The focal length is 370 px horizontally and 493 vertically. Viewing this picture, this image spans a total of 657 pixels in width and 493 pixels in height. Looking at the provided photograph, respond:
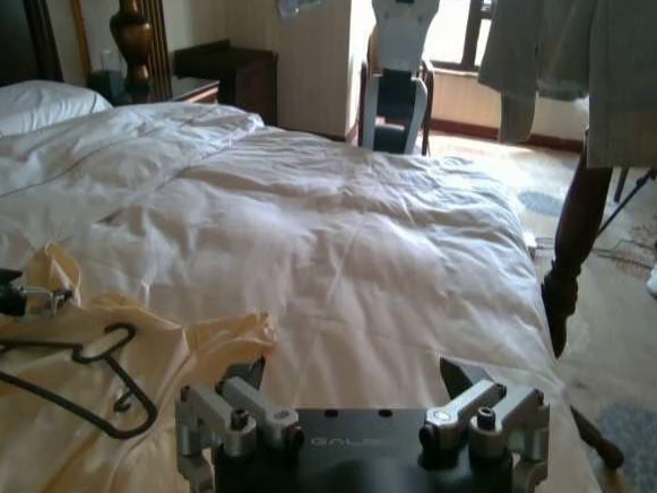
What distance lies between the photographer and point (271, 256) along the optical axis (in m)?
0.835

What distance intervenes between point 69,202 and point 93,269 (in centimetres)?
22.9

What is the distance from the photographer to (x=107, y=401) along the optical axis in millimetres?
528

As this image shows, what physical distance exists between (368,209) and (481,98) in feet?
10.660

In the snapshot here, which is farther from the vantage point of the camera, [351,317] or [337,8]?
[337,8]

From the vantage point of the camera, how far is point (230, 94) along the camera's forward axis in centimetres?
265.1

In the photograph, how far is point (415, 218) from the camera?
1.017m

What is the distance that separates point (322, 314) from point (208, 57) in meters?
2.668

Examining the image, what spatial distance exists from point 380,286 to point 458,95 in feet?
11.551

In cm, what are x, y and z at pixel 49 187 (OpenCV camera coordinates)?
(-70.5, -11.2, 92.3)

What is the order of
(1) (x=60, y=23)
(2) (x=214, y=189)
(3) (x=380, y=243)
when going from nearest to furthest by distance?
(3) (x=380, y=243) < (2) (x=214, y=189) < (1) (x=60, y=23)

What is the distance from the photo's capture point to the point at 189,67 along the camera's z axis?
8.682ft

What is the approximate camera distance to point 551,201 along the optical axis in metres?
2.625

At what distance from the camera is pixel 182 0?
2783 mm

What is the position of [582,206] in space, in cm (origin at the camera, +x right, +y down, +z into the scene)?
(60.1, -7.1, 85.6)

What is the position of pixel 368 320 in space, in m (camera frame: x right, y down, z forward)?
(0.074, 0.104, 0.684)

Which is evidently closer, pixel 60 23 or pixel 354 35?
pixel 60 23

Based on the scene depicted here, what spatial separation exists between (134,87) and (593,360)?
2.485 m

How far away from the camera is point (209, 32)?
314.0 centimetres

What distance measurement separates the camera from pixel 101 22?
6.864 feet

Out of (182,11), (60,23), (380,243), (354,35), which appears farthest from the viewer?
(354,35)

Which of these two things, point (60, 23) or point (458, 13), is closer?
point (60, 23)

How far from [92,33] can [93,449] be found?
2179 millimetres
